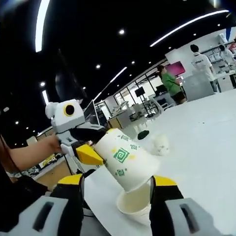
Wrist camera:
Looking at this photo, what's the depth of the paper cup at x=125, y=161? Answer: 0.131m
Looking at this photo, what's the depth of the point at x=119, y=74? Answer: 4.594m
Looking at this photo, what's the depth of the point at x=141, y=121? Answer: 4.849m
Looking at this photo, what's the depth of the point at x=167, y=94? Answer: 3.872m
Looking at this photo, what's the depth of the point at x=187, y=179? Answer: 0.201m
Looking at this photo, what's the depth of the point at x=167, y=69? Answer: 2.600m
